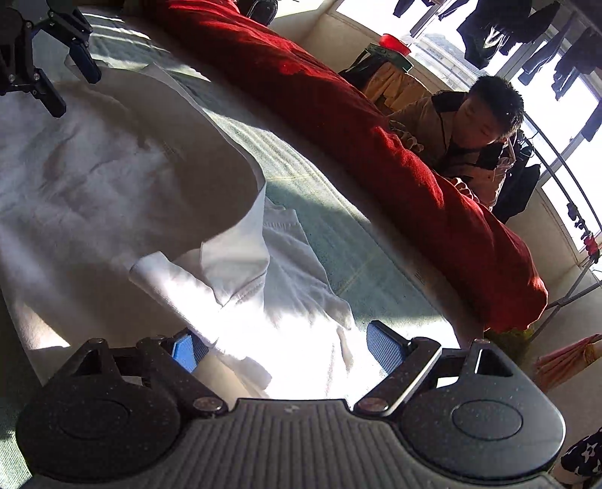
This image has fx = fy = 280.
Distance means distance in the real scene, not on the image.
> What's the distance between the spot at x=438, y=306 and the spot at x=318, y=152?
36.3 cm
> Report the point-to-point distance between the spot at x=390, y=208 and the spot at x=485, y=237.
21.8 cm
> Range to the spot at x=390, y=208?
52.5 cm
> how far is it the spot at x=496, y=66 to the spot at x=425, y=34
63.7 cm
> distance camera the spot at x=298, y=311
23.3 cm
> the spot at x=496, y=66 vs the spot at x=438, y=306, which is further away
the spot at x=496, y=66
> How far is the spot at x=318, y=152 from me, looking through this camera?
52.7 cm
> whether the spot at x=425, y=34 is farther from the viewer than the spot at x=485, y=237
yes
